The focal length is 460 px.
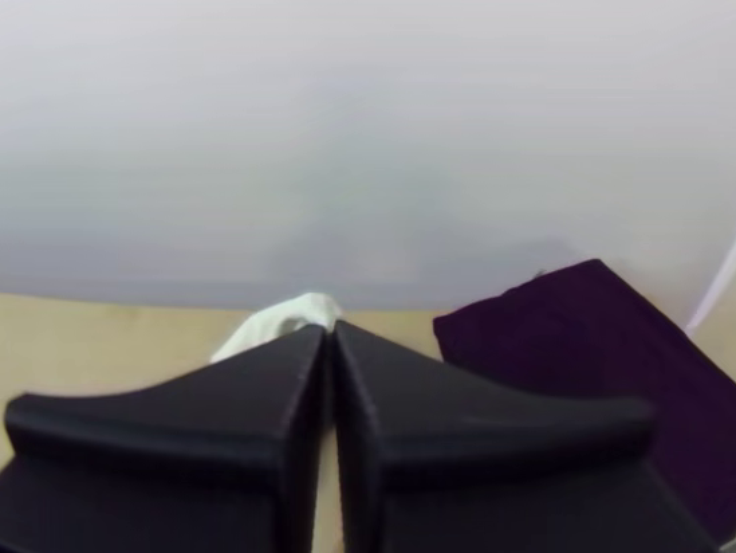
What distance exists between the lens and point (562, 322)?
14.49 inches

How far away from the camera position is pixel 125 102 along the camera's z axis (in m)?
0.400

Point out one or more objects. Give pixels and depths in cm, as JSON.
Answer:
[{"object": "dark folded clothes", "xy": [616, 375], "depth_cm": 32.2}]

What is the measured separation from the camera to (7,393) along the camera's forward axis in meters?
0.380

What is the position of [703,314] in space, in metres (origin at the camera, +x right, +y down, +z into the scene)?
(0.627, 0.095, 0.694)

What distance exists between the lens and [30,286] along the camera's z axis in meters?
0.589

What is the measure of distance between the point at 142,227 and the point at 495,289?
0.463m

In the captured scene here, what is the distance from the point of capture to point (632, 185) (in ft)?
1.643

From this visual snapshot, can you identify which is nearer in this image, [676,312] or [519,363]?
[519,363]

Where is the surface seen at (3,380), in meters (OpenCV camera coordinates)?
(-0.404, 0.135, 0.391)

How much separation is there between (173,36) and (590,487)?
1.461 ft

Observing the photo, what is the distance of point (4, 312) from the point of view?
458mm

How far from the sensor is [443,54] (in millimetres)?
386

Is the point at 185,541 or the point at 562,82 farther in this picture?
the point at 562,82

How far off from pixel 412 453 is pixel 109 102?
48.7 cm

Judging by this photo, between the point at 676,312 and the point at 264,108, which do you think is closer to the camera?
the point at 264,108

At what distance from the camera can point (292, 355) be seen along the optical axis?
3.13 inches

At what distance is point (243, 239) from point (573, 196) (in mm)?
398
